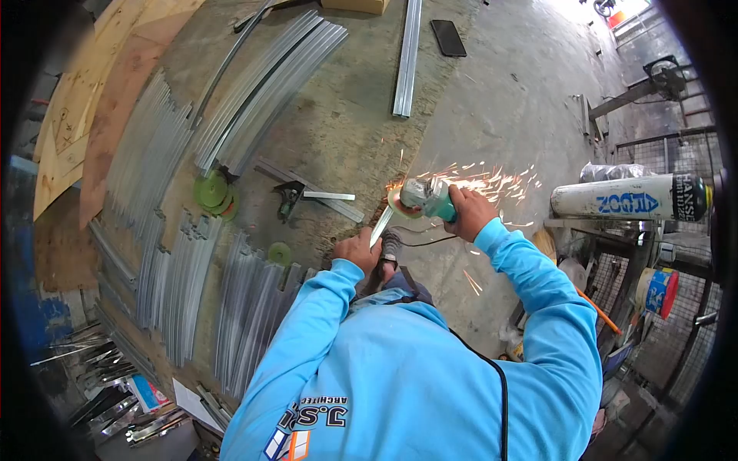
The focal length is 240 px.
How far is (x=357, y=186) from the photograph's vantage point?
55.6cm

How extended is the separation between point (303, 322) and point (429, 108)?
57.1 cm

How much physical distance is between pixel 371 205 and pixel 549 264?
408mm

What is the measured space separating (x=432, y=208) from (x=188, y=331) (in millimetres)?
796

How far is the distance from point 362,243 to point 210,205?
0.438 meters

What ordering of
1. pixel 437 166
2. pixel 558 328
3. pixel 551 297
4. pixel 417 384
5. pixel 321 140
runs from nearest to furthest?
1. pixel 417 384
2. pixel 558 328
3. pixel 551 297
4. pixel 321 140
5. pixel 437 166

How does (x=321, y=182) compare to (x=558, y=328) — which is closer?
(x=558, y=328)

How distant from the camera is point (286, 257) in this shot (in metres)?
0.554

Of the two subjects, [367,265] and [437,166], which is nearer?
[367,265]

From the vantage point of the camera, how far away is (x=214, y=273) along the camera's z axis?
560 millimetres

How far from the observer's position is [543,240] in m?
1.239

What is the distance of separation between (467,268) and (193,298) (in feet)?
4.278

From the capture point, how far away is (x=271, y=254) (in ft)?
1.824

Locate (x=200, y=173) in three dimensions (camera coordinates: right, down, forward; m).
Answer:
(-0.485, -0.158, 0.541)

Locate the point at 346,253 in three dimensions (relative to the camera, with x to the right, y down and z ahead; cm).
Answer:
(-4.8, 5.2, 49.5)

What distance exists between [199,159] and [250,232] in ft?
0.857

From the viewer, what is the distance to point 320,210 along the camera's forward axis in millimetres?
558

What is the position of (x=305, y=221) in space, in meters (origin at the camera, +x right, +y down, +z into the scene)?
(-0.153, -0.017, 0.558)

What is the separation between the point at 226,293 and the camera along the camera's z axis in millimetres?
545

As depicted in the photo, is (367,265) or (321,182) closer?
(367,265)

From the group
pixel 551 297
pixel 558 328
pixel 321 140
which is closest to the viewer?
pixel 558 328

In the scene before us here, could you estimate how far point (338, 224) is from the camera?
1.836 feet

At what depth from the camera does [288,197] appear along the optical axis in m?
0.549
